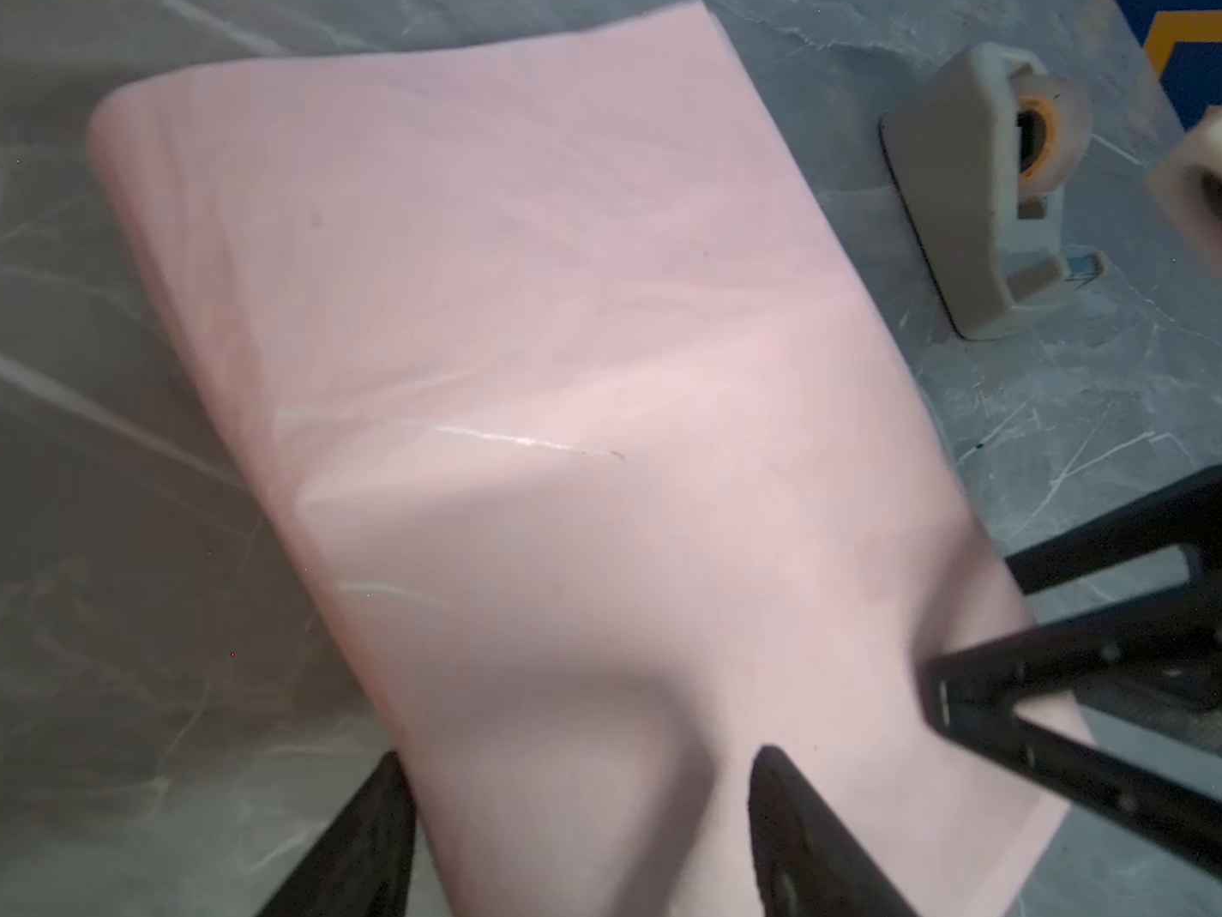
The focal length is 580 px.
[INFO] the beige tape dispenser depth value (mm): 257
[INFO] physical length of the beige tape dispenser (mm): 115
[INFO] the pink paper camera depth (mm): 113
